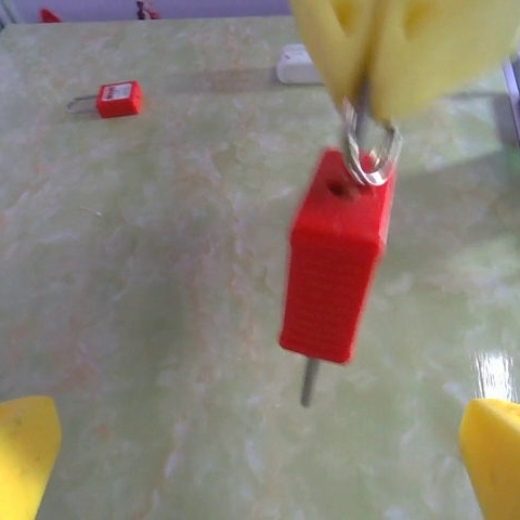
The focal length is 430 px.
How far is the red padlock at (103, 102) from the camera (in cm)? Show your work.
True size ≈ 3.8 cm
Edges: (102, 85), (105, 117)
Size in pixels = √((105 - 102)² + (117 - 85)²) = 32 px
Distance from the camera = focal length × true size / size in pixels = 430 × 3.8 / 32 = 51.1 cm
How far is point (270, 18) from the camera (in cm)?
58.2
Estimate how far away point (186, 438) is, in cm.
28.8
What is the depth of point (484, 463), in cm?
8.4
